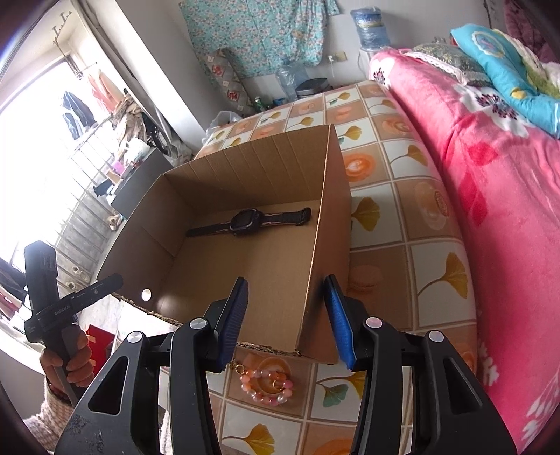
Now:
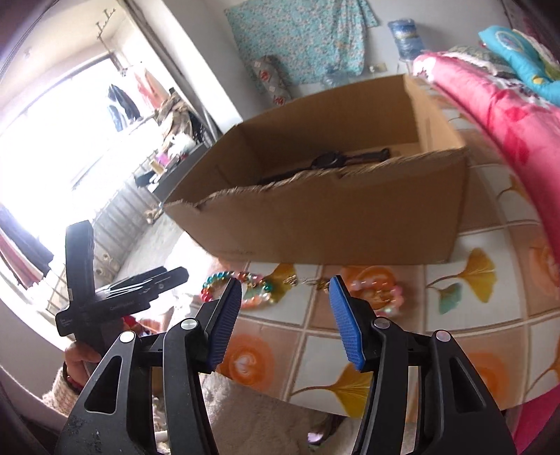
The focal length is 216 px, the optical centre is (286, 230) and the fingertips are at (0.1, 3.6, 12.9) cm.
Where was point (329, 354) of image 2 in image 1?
[242, 418]
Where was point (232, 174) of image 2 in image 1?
[160, 232]
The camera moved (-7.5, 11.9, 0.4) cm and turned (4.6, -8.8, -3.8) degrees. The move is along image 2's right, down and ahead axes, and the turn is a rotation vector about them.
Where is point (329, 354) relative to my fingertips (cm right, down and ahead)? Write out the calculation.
In image 1: (242, 418)
Lens distortion: too large to triangulate
Depth by eye ≈ 15.5 cm
Right of the camera ≈ 3.6 cm
Down from the camera ≈ 10.3 cm
From the fingertips = (right, down, depth) - fingertips = (3.6, 10.3, 15.5) - (0.1, 3.6, 12.9) = (3.5, 6.7, 2.6) cm
If I closed now, would that point be between the fingertips? no
